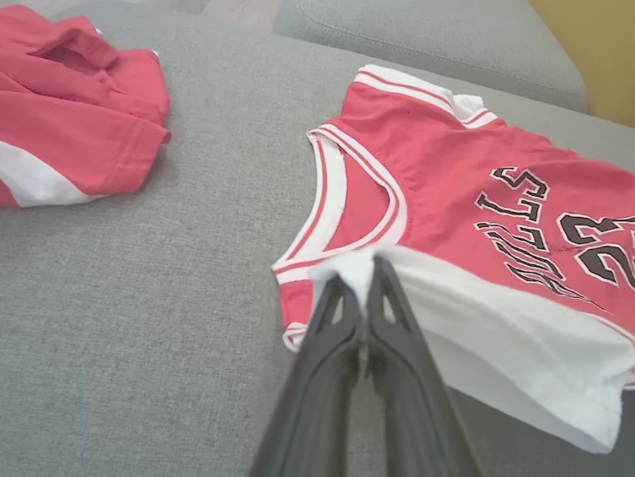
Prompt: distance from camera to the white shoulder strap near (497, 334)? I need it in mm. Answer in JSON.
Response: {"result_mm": 120}

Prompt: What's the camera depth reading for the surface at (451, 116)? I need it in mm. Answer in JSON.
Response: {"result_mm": 356}

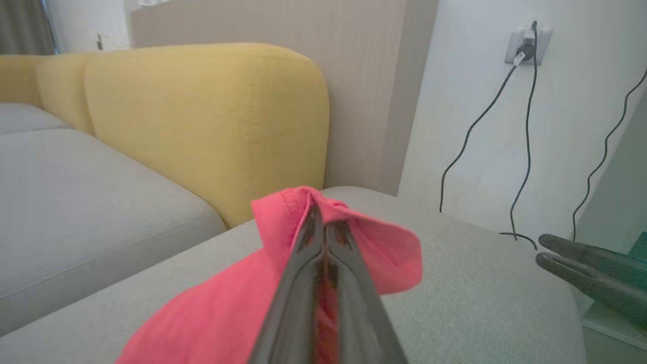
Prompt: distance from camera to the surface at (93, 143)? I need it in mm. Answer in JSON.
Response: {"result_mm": 869}

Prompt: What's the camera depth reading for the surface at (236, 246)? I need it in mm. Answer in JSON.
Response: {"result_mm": 374}

